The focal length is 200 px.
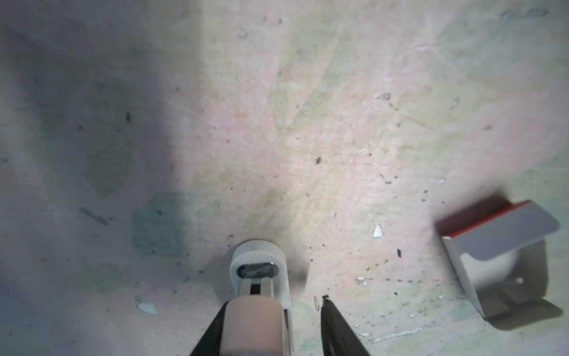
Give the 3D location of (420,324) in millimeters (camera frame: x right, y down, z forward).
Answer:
(93, 78, 129)

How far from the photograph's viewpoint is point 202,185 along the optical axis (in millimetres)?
83

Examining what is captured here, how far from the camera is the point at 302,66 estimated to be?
63 millimetres

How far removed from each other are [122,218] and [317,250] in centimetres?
9.2

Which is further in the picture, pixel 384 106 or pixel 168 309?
pixel 168 309

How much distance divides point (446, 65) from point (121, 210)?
132mm

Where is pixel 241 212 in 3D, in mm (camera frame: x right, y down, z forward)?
(-16, 8, 89)

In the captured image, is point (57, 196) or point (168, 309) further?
point (168, 309)

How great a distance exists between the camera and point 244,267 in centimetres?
9.5

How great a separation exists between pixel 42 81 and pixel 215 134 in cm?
5.6

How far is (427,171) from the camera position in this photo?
0.080 m

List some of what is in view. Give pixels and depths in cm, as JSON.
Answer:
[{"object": "small white stapler", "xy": [258, 271], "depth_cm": 9.5}, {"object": "opened pale carton", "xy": [498, 246], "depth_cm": 7.4}]

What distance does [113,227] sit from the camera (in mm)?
93

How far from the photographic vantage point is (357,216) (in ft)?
0.294

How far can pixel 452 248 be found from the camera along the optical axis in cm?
9.0

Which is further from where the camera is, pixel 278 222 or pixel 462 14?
pixel 278 222

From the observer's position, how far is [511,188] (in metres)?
0.083

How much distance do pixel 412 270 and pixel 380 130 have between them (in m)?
0.076
